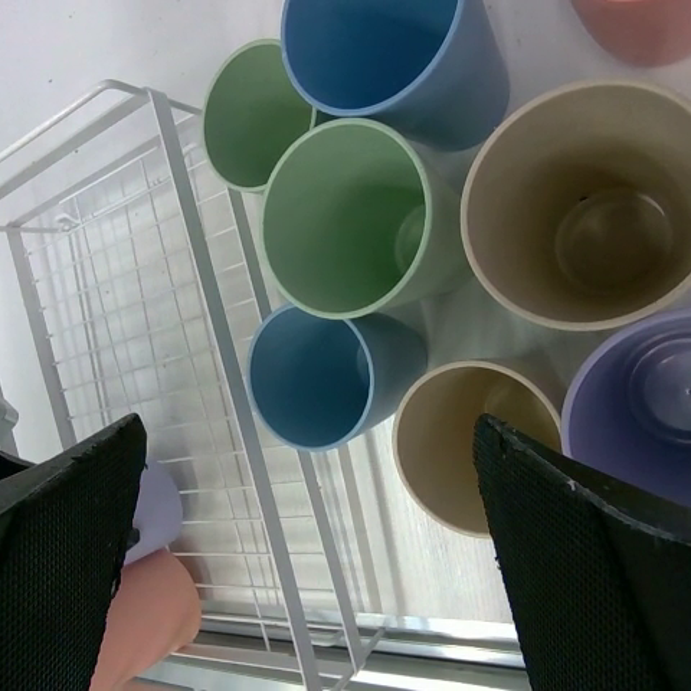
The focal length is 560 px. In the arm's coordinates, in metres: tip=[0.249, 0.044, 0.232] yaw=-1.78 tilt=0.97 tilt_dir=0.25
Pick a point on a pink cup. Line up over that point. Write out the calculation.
Pink cup: at (644, 32)
Where the gripper would land: (470, 380)
Error right in the picture ≈ 0.070 m
Error up in the picture ≈ 0.150 m
Picture right, in the arm's axes = (cos(yaw), sin(yaw)) = (cos(-1.78), sin(-1.78)) = (-0.208, -0.978)
Picture up, in the arm's axes = (-sin(yaw), cos(yaw)) = (0.978, -0.208)
Move = error right × picture right + error up × picture up = 0.070 × (-0.208, -0.978) + 0.150 × (0.978, -0.208) = (0.132, -0.100) m
Target = tip + move = (0.249, 0.044) + (0.132, -0.100) = (0.381, -0.056) m
Length of the move = √(0.132² + (-0.100)²) = 0.166 m
Already lined up (within 0.02 m)? 0.166 ≥ 0.02, so no
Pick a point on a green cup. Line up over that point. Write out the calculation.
Green cup: at (360, 219)
Where the gripper would land: (470, 380)
Error right in the picture ≈ -0.070 m
Error up in the picture ≈ 0.086 m
Picture right, in the arm's axes = (cos(yaw), sin(yaw)) = (cos(-1.78), sin(-1.78)) = (-0.208, -0.978)
Picture up, in the arm's axes = (-sin(yaw), cos(yaw)) = (0.978, -0.208)
Move = error right × picture right + error up × picture up = -0.070 × (-0.208, -0.978) + 0.086 × (0.978, -0.208) = (0.099, 0.051) m
Target = tip + move = (0.249, 0.044) + (0.099, 0.051) = (0.348, 0.095) m
Length of the move = √(0.099² + 0.051²) = 0.111 m
Already lined up (within 0.02 m)? 0.111 ≥ 0.02, so no
